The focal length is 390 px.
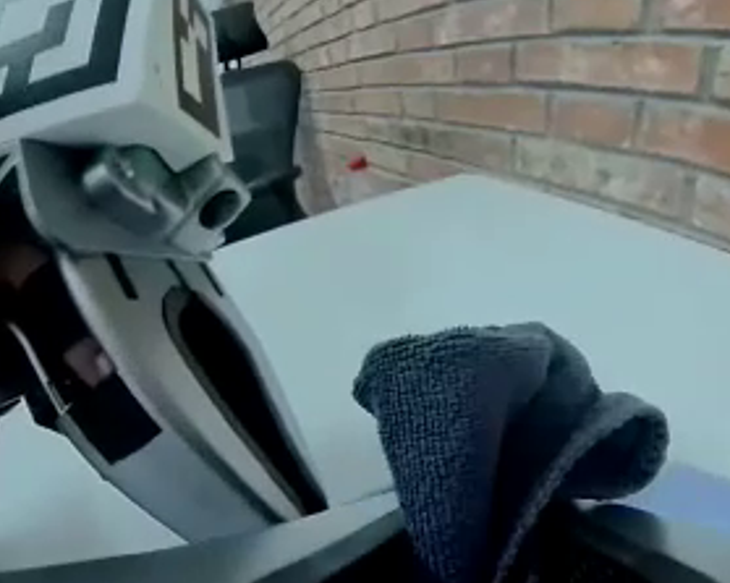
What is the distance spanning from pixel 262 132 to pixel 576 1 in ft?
3.246

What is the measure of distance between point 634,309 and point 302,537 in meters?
0.254

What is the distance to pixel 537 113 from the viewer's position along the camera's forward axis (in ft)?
1.366

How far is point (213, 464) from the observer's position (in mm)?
104

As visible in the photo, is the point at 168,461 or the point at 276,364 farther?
the point at 276,364

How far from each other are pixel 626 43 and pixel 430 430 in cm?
40.2

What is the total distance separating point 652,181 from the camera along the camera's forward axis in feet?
1.010

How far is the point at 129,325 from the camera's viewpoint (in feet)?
0.344

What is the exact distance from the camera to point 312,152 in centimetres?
130.7

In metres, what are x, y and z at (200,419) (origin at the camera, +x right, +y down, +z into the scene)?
(-0.046, 0.034, 0.108)

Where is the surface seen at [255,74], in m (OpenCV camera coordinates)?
(-0.357, -0.644, 1.147)

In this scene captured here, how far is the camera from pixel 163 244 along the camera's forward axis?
14.3 cm

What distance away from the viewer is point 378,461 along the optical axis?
194 mm

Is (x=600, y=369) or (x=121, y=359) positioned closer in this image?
(x=121, y=359)

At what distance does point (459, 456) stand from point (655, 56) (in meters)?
0.387

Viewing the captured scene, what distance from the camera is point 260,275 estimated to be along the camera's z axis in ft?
1.311

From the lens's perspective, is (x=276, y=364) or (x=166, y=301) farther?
(x=276, y=364)

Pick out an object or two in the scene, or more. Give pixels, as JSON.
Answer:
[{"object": "dark cloth", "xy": [482, 406]}]
